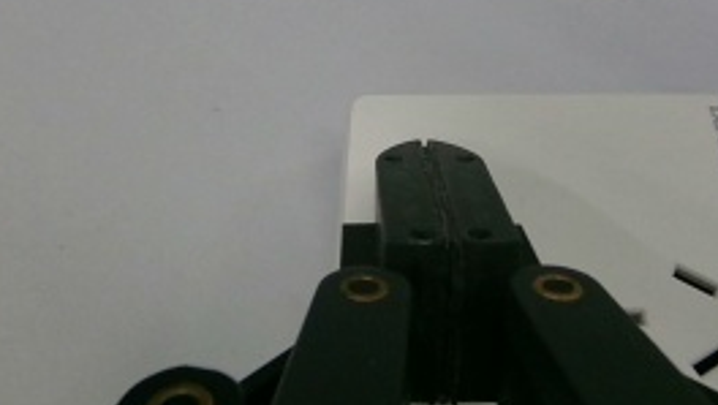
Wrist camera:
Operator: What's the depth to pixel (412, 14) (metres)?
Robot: 0.168 metres
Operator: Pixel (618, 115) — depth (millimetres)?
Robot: 122 millimetres
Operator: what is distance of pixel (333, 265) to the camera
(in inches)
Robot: 5.5 inches
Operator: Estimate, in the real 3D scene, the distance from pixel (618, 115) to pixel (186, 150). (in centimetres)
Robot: 10.5 centimetres
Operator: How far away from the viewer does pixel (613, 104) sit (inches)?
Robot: 4.9 inches
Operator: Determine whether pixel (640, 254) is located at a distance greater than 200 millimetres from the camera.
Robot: no
